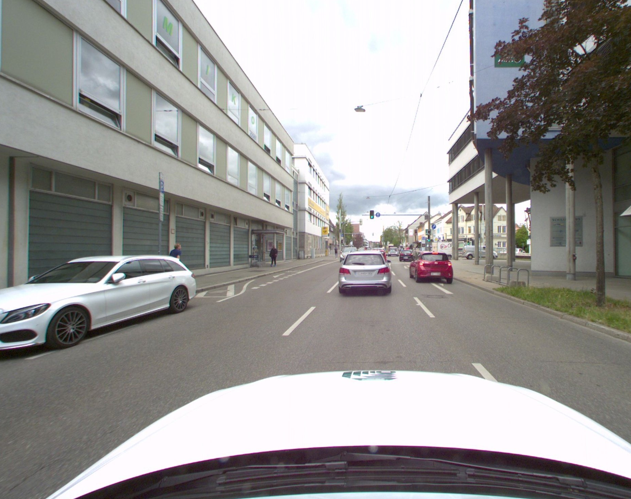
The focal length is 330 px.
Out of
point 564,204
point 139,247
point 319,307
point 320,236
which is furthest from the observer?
point 320,236

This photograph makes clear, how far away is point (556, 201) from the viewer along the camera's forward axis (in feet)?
56.6

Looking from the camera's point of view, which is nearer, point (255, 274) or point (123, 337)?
point (123, 337)

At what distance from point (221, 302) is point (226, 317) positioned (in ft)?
8.08

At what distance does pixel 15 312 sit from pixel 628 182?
2462cm

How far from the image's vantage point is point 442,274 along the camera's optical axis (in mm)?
13930

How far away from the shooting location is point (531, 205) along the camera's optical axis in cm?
1797

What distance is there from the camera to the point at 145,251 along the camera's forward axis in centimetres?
1516

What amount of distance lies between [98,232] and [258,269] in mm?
12376

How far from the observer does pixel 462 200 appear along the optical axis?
115ft

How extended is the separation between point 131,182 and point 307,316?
903 cm

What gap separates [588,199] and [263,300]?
60.5 feet

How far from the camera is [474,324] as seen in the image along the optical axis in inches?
249

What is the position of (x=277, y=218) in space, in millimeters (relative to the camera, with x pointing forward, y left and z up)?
(30786, 3254, 2821)

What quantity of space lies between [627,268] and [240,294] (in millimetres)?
19923

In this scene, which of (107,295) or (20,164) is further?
(20,164)

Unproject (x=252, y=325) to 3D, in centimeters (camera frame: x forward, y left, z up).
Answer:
(698, 122, -153)

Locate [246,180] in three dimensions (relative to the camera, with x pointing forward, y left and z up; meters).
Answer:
(23.99, 4.64, 4.82)

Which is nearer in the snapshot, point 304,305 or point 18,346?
point 18,346

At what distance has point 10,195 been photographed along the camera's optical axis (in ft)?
32.4

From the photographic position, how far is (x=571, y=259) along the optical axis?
1473cm

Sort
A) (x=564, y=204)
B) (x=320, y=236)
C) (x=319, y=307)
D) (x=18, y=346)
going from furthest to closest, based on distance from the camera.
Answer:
(x=320, y=236)
(x=564, y=204)
(x=319, y=307)
(x=18, y=346)

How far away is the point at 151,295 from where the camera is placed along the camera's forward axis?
7.90 meters
